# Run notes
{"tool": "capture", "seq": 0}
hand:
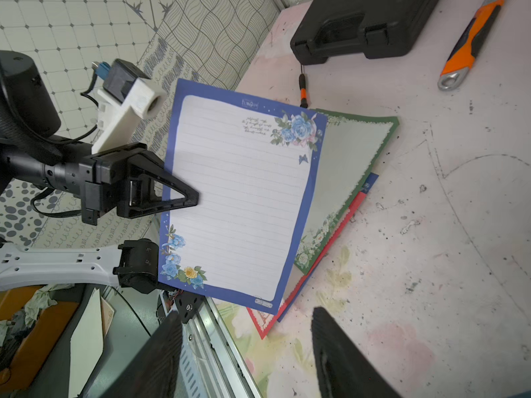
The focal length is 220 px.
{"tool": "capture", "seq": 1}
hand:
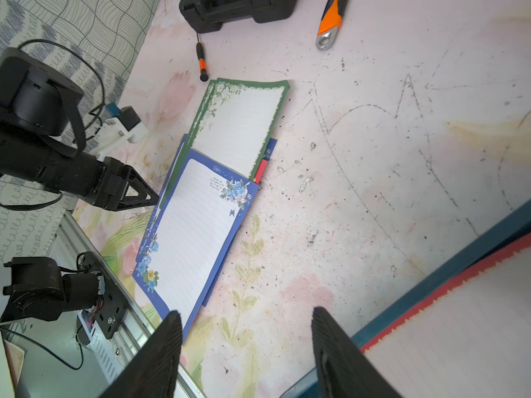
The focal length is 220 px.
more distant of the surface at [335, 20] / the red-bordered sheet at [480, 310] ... the surface at [335, 20]
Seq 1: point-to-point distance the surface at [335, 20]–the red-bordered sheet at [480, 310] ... 0.335 meters
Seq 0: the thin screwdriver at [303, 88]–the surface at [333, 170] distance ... 0.209 meters
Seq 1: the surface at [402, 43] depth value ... 0.275 meters
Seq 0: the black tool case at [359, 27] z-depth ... 0.374 meters
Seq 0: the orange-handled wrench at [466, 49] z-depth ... 0.311 meters
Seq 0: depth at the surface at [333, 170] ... 0.376 meters
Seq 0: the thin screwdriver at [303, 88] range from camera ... 0.484 meters
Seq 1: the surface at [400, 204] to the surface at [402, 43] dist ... 0.180 meters
